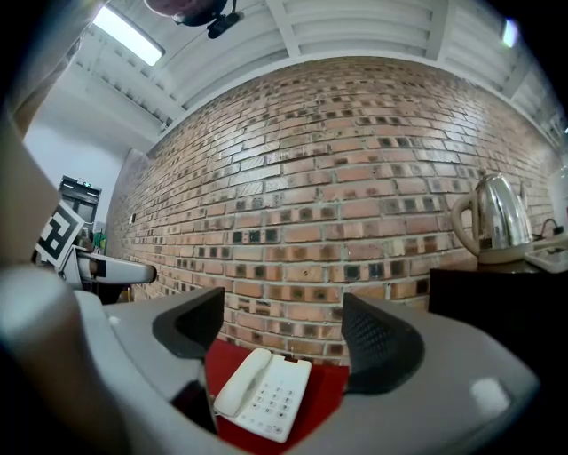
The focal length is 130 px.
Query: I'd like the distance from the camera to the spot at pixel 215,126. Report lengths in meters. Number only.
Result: 0.76
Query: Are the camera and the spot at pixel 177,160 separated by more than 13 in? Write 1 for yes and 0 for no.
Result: 1
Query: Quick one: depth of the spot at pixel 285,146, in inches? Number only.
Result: 21
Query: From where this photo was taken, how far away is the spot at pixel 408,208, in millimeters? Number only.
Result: 342
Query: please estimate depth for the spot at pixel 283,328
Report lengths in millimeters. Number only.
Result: 387
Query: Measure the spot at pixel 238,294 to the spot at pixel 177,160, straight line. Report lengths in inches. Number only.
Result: 44
